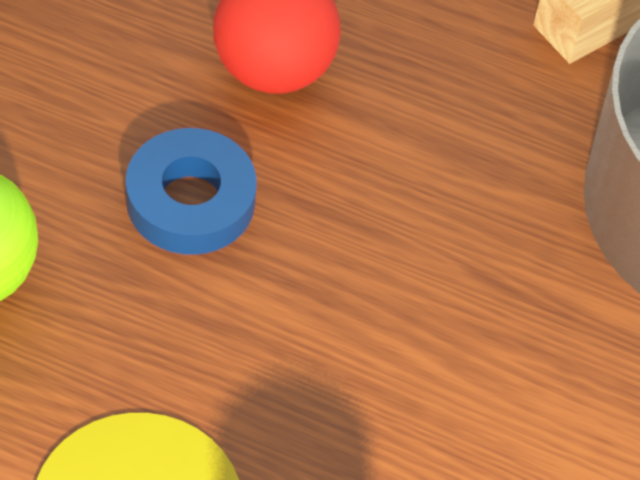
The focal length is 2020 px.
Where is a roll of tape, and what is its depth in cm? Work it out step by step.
Pixel: (183, 219)
Endpoints: (126, 191), (255, 191)
Apparent size = 255 − 126 = 129 px
Physical size ≈ 6.9 cm
Distance = focal length × physical size / apparent size = 2020 × 6.9 / 129 = 108.0 cm
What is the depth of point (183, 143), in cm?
110.3
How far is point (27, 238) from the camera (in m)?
1.03
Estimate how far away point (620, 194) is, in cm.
105.9
